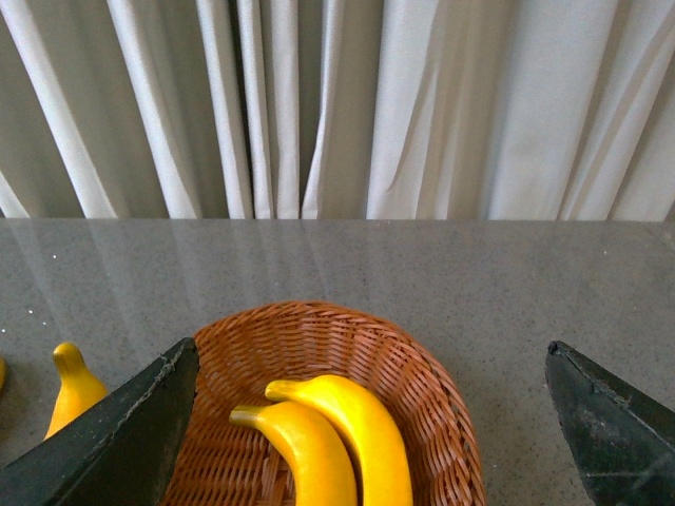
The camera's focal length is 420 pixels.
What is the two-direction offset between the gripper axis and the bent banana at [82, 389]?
0.192 meters to the left, 0.163 meters down

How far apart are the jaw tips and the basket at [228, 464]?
0.264 meters

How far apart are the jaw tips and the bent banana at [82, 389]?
0.286 meters

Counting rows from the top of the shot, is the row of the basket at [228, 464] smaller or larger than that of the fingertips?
larger

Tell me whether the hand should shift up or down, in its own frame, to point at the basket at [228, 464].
down

